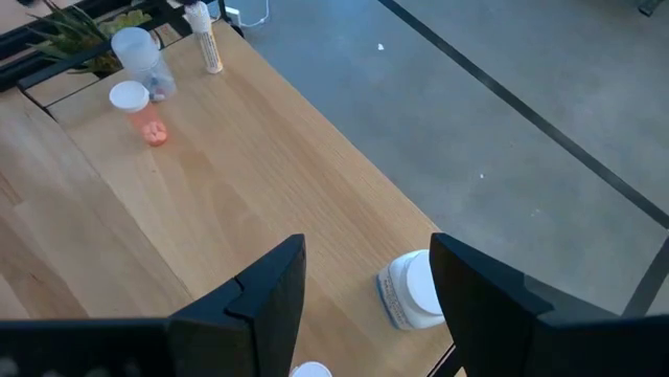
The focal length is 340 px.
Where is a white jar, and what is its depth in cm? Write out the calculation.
Pixel: (408, 291)
Edge pixels: (400, 257), (417, 328)
Size in pixels = √((417 − 400)² + (328 − 257)²) = 73 px
Actual size ≈ 4.9 cm
Distance from the camera = focal length × actual size ÷ size in pixels = 340 × 4.9 ÷ 73 = 22.8 cm
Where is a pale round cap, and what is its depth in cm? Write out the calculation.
Pixel: (129, 94)
Edge pixels: (113, 87), (146, 104)
Size in pixels = √((146 − 113)² + (104 − 87)²) = 37 px
Actual size ≈ 2.7 cm
Distance from the camera = focal length × actual size ÷ size in pixels = 340 × 2.7 ÷ 37 = 24.8 cm
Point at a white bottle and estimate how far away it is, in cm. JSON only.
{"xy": [199, 17], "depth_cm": 29.3}
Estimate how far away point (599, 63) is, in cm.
193.8
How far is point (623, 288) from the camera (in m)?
1.419
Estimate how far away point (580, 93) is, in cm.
182.4
